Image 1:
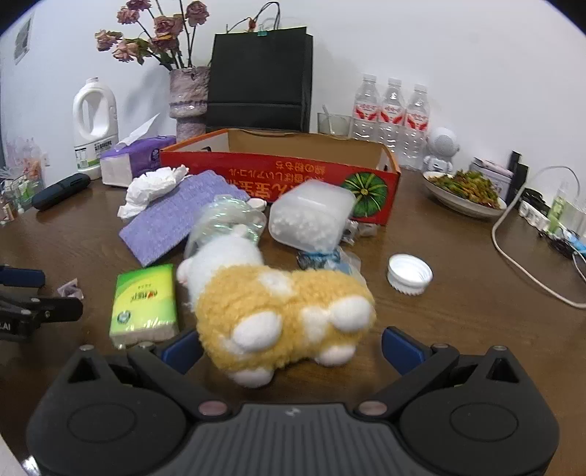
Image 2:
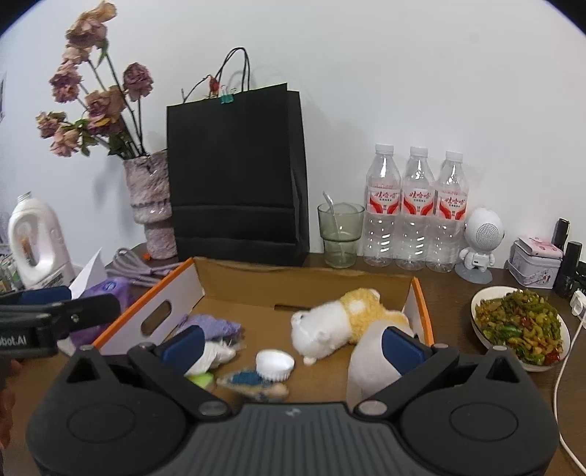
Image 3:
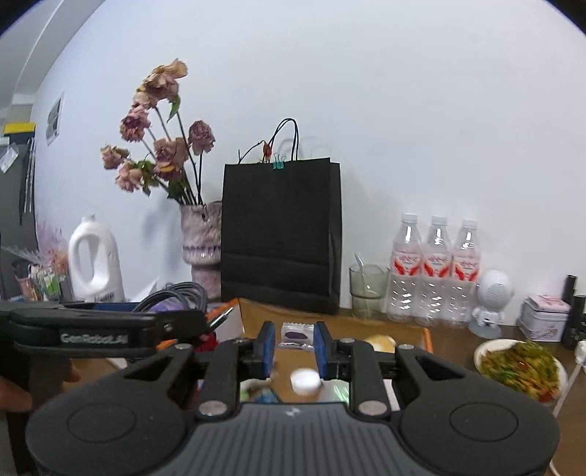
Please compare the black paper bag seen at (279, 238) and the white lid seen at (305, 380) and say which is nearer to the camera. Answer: the white lid
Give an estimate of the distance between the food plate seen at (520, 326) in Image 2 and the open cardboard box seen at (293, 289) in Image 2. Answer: 31.9 centimeters
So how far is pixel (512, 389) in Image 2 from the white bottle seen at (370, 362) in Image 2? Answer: 15.4 centimeters
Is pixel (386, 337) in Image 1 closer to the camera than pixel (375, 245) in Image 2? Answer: yep
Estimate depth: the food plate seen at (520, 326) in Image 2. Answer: 25.0 centimeters
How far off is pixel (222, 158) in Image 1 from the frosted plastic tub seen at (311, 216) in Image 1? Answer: 17.0 centimeters
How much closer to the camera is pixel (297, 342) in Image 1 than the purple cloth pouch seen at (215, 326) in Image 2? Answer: 19.4 centimeters
